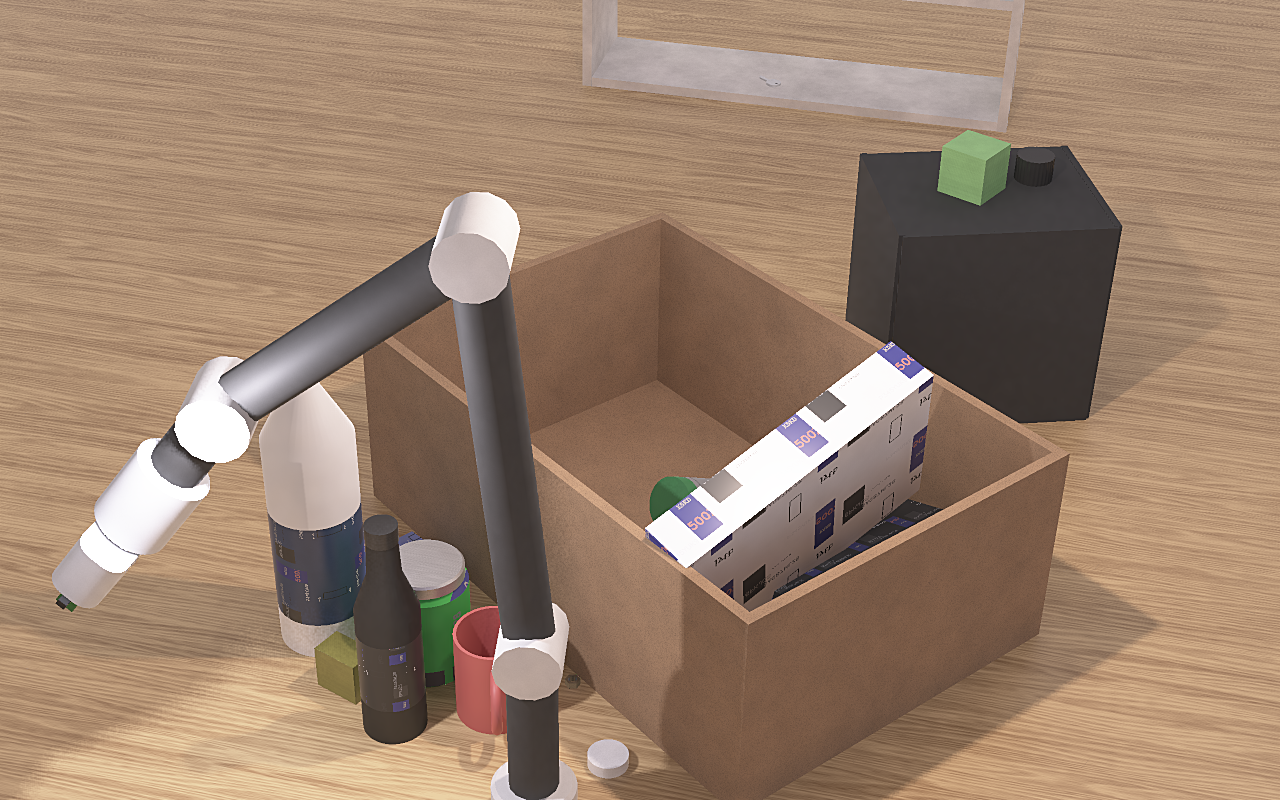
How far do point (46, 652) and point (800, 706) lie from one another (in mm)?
740

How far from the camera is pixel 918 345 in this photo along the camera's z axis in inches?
83.32

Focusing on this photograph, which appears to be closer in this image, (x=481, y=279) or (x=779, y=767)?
(x=481, y=279)

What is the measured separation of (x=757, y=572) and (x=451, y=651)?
0.993 feet

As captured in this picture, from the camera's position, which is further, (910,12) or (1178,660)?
(910,12)

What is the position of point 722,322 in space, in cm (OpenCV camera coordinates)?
(9.2, -8.6, 210.8)

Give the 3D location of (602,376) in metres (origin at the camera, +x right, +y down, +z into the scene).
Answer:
(-0.043, -0.027, 2.189)

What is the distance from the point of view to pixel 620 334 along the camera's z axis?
2.18m

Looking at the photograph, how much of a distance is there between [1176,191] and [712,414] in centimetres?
90.5

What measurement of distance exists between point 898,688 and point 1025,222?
589 millimetres

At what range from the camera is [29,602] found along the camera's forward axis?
74.74 inches

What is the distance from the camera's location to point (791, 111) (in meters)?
2.90

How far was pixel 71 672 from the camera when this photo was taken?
5.948 ft

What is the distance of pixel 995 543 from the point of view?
174.7 cm

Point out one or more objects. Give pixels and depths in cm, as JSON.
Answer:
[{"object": "cap", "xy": [1034, 166], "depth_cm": 212.7}, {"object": "block", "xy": [338, 666], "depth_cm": 176.8}]

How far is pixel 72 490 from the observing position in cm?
205.7

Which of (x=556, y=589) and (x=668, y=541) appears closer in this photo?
(x=668, y=541)

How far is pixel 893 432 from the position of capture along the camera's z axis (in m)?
1.74
